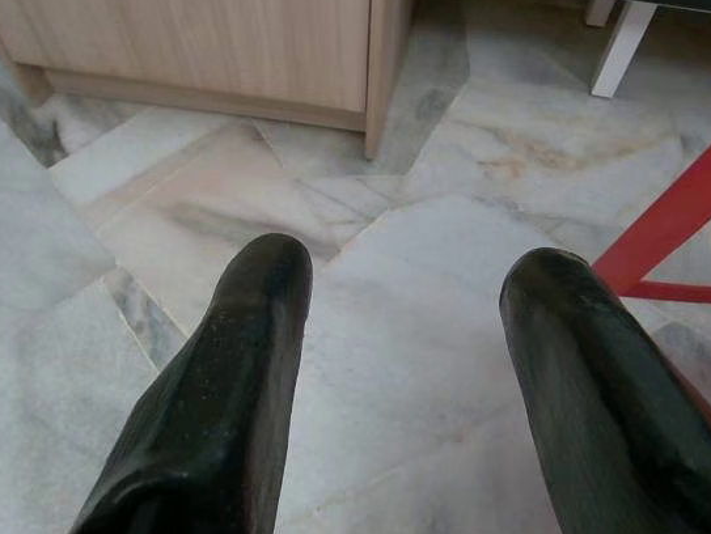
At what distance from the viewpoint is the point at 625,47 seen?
2.842 ft

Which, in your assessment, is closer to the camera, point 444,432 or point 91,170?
point 444,432

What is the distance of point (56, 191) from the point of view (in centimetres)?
79.6

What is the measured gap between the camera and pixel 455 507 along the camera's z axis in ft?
1.833

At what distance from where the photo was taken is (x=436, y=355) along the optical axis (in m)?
0.655

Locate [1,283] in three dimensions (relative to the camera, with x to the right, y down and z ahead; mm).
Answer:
(-460, 21, 707)

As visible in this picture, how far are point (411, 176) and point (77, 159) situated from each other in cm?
51.9

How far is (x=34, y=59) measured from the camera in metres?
0.816

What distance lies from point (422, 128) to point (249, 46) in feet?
1.049

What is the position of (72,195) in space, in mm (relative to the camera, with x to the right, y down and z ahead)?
(-416, -105, 793)

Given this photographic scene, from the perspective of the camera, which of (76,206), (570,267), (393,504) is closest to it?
(570,267)

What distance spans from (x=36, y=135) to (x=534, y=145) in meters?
0.812

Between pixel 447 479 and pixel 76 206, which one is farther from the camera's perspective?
pixel 76 206

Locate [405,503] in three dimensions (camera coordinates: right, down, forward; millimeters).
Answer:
(52, 246, 560)

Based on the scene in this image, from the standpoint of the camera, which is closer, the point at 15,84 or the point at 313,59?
the point at 313,59

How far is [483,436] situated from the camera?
1.967 ft

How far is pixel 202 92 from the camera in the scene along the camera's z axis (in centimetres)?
80.9

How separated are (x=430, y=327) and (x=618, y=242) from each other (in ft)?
0.880

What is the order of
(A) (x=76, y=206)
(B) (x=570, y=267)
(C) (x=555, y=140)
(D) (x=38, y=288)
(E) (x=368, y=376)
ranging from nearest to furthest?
(B) (x=570, y=267), (E) (x=368, y=376), (D) (x=38, y=288), (A) (x=76, y=206), (C) (x=555, y=140)

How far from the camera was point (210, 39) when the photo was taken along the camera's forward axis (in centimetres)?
72.1

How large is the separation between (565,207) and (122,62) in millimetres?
694

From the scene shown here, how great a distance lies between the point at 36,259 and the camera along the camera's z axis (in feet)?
2.387

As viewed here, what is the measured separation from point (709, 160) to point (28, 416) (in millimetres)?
703
